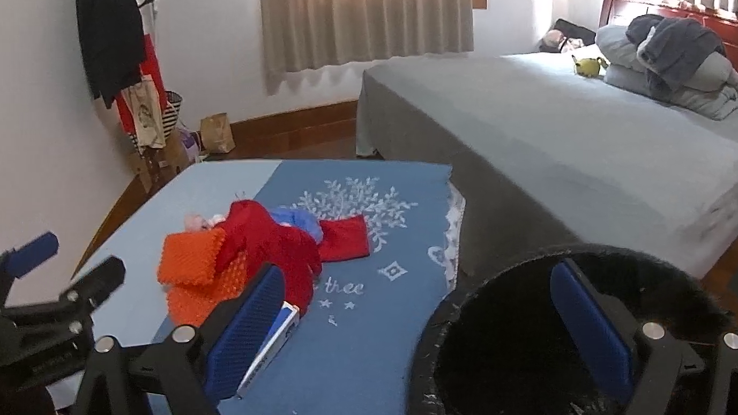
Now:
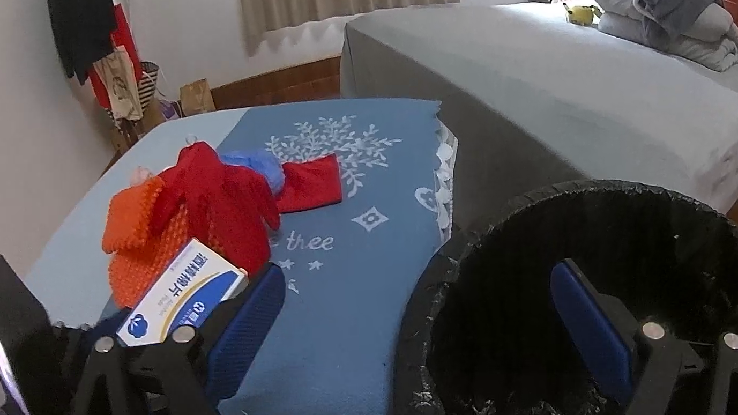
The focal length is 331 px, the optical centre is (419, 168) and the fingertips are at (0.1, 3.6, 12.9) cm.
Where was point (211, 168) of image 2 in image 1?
[266, 225]
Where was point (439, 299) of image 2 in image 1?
[444, 333]
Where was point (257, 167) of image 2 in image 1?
[301, 224]
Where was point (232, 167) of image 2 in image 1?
[284, 225]
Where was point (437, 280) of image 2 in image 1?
[442, 320]
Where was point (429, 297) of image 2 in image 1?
[436, 332]
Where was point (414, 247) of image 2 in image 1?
[425, 295]
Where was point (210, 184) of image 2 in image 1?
[265, 238]
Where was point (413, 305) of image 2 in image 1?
[424, 338]
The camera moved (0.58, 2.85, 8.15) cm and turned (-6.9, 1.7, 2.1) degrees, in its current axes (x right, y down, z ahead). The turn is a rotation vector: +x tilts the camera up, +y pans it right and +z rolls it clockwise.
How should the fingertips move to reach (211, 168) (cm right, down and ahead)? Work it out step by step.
Same point in image 1: (266, 225)
Lens distortion: too large to triangulate
Depth ≈ 23.1 cm
Right of the camera ≈ -17.0 cm
Down from the camera ≈ 0.0 cm
Offset = (right, down, depth) - fingertips = (-17.0, 0.0, 23.1) - (0.1, 3.6, 12.9) = (-17.1, -3.6, 10.2) cm
Would closing now pinch that exact spot? no
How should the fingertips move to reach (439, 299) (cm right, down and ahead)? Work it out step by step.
Same point in image 1: (444, 333)
Lens distortion: too large to triangulate
Depth ≈ 19.4 cm
Right of the camera ≈ 1.2 cm
Down from the camera ≈ 8.1 cm
Offset = (right, down, depth) - fingertips = (1.2, 8.1, 19.4) - (0.1, 3.6, 12.9) = (1.1, 4.5, 6.5) cm
Would closing now pinch that exact spot? no
